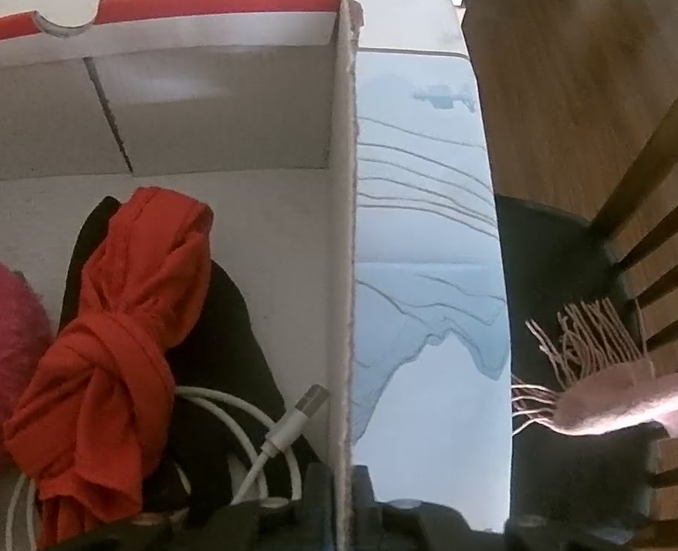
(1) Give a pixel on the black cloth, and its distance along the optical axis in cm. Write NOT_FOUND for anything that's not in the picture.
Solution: (x=229, y=349), 21.6 cm
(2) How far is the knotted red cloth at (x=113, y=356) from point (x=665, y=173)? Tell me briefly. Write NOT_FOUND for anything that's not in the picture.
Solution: Around 58.2 cm.
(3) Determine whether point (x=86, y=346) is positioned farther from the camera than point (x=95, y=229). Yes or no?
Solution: No
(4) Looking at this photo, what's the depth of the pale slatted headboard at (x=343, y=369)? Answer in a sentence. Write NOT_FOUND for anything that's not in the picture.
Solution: NOT_FOUND
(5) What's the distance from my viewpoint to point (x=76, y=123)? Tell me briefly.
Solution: Depth: 23.7 cm.
